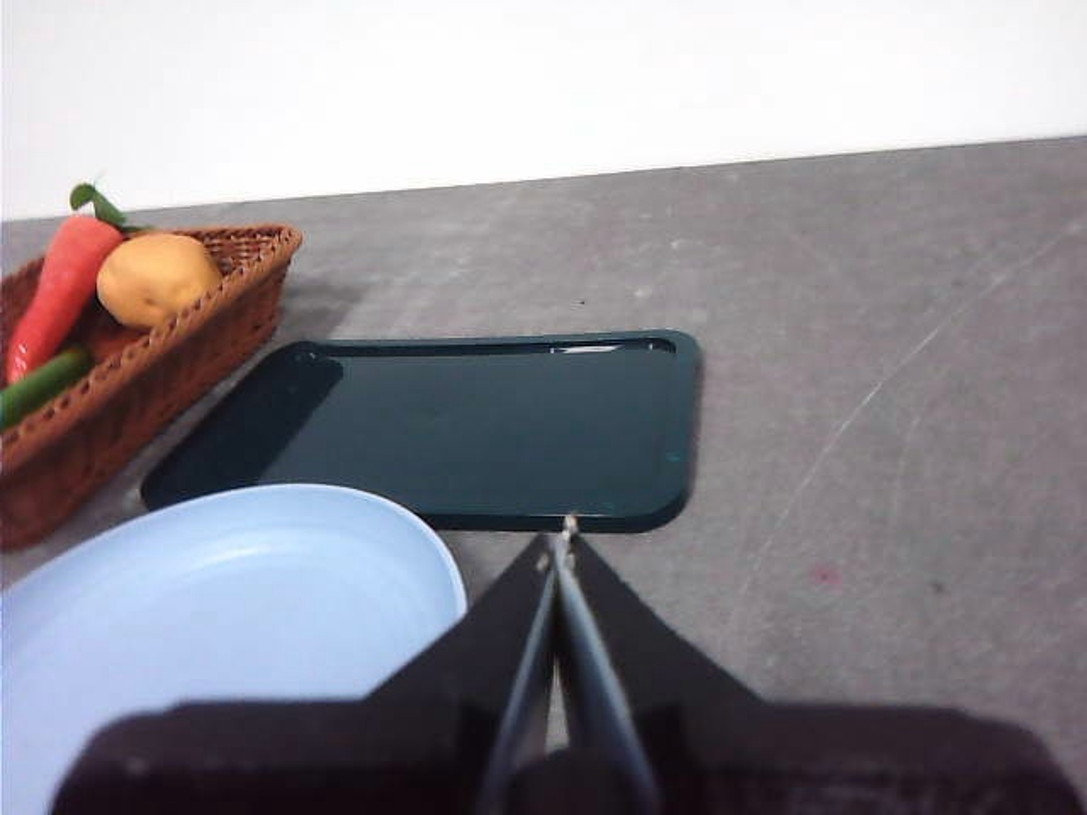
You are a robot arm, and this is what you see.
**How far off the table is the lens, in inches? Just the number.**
8.5

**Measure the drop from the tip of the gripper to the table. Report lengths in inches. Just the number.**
4.8

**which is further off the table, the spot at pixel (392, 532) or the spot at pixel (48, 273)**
spot at pixel (48, 273)

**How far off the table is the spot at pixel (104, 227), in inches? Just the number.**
3.0

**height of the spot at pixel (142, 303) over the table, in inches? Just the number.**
1.7

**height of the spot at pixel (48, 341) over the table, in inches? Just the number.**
1.3

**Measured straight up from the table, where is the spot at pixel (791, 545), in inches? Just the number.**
0.0

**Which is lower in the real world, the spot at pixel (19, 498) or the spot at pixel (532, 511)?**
spot at pixel (532, 511)

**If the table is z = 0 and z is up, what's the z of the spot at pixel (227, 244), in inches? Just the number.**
2.1

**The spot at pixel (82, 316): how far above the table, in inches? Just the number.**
1.3

